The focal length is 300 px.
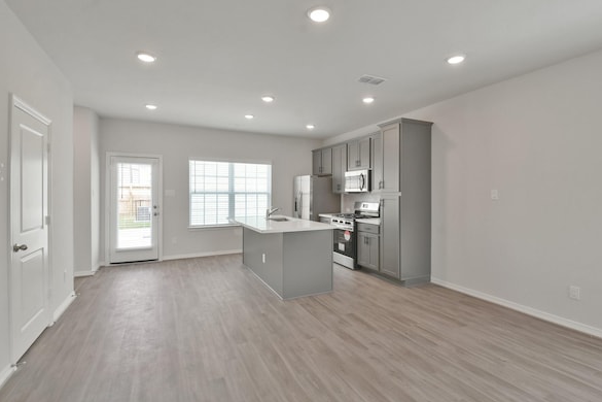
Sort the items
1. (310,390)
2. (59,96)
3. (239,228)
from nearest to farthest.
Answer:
(310,390)
(59,96)
(239,228)

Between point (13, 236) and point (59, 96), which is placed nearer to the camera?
point (13, 236)

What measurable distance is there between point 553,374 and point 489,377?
0.50 metres

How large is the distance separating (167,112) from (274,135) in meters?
2.42

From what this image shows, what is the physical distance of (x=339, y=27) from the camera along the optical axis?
2.38m

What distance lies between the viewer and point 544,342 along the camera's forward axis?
8.67ft

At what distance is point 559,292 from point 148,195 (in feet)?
20.7

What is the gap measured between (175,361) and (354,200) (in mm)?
4535

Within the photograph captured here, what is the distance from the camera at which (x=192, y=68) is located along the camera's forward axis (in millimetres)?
3243

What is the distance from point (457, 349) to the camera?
253 centimetres

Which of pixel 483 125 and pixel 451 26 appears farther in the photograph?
pixel 483 125

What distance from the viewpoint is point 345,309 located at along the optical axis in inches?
136

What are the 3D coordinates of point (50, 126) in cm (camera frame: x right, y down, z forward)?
(-250, -75, 307)

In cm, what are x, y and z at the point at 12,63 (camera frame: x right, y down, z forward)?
(-216, -103, 231)

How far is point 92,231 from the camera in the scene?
499 centimetres

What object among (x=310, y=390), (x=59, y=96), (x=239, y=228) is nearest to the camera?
(x=310, y=390)

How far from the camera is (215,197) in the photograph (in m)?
6.44

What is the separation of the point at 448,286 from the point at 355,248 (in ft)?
5.23

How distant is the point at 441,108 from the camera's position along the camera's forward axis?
168 inches

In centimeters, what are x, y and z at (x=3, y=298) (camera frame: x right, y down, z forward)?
(-210, 68, 220)

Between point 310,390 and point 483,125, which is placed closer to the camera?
point 310,390

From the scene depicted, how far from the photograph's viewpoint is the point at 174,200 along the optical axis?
601cm

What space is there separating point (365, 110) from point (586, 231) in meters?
3.19
